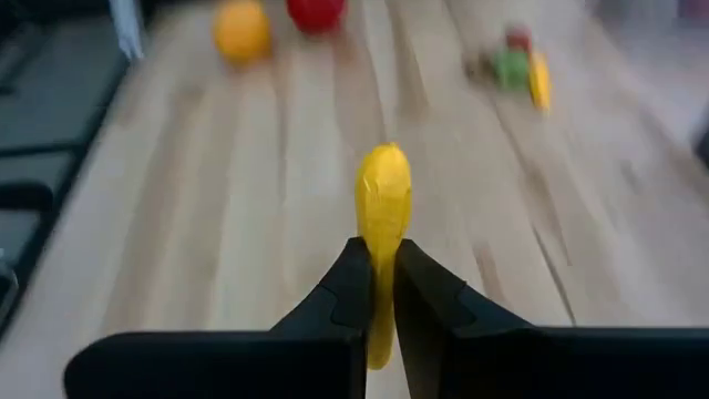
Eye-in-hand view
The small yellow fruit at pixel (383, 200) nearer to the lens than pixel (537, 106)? Yes
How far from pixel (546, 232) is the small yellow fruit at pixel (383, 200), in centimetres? 19.5 cm
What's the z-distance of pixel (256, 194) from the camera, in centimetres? 28.8 cm
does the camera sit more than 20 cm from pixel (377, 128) Yes
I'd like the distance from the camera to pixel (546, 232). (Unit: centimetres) 24.5 cm
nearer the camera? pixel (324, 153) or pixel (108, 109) Pixel (324, 153)
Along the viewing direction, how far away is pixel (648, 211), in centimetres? 24.6 cm
